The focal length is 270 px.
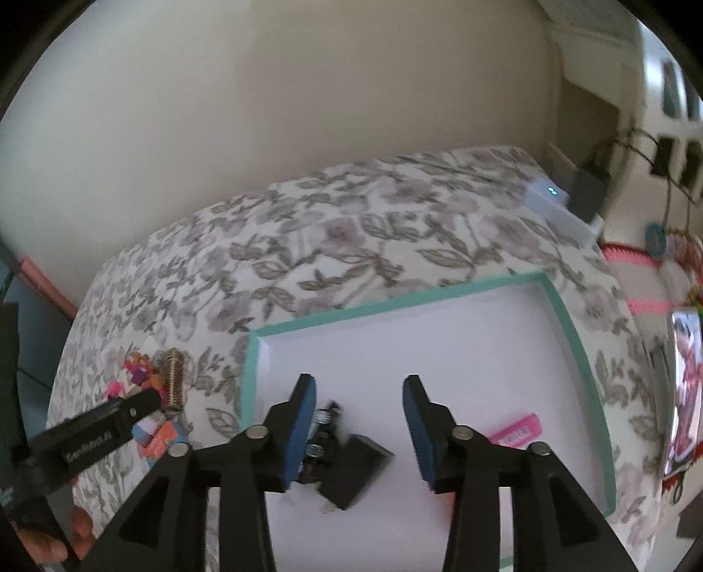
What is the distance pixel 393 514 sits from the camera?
0.535 ft

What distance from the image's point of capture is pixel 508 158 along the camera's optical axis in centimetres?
36.1

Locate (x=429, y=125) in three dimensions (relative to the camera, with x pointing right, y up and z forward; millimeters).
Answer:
(134, 339, 400)

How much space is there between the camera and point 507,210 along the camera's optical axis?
0.297m

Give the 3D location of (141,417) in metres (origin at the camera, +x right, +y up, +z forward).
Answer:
(-0.153, -0.076, 0.136)

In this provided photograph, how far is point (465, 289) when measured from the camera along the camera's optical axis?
8.95 inches

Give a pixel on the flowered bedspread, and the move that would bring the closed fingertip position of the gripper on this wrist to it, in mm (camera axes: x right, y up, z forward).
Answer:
(351, 229), offset (-7, 140, 206)

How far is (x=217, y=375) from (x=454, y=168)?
1.458 feet

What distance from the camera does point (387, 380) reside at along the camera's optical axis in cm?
22.4

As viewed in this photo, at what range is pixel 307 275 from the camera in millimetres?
313

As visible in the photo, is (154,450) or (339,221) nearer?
(154,450)

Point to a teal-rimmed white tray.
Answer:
(395, 303)

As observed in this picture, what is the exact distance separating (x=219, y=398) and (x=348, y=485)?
0.178m

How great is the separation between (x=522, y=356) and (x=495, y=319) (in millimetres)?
43

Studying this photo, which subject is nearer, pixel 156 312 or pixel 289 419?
pixel 289 419

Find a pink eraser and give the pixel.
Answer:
[516, 433]

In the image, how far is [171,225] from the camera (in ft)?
1.767

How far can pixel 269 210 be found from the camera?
420mm

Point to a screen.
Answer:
[685,396]

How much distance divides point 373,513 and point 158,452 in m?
0.238

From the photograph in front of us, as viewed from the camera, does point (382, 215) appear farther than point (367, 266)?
Yes
